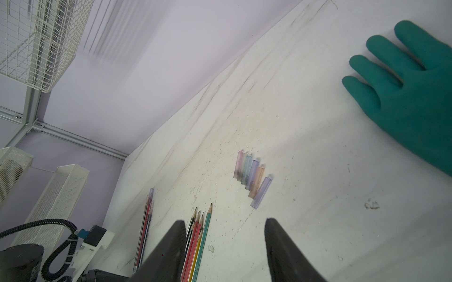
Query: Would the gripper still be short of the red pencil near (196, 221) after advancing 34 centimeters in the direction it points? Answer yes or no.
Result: no
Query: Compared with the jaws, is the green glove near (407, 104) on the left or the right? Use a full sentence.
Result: Aligning the TCP with the green glove near (407, 104) requires a shift to the right.
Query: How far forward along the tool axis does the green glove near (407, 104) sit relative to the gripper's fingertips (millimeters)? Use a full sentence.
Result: Measured along the approach axis, the fingertips are short of the green glove near (407, 104) by 88 millimeters.
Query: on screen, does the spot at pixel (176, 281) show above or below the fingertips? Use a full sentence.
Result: The spot at pixel (176, 281) appears below the fingertips in the image.
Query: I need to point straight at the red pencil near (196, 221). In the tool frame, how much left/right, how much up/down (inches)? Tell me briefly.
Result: Move 2.0 inches to the left and 7.1 inches down.
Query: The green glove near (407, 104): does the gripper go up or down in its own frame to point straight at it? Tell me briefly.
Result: Move up.
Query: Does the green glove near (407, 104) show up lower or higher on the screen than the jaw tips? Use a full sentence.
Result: The green glove near (407, 104) is higher in the image.
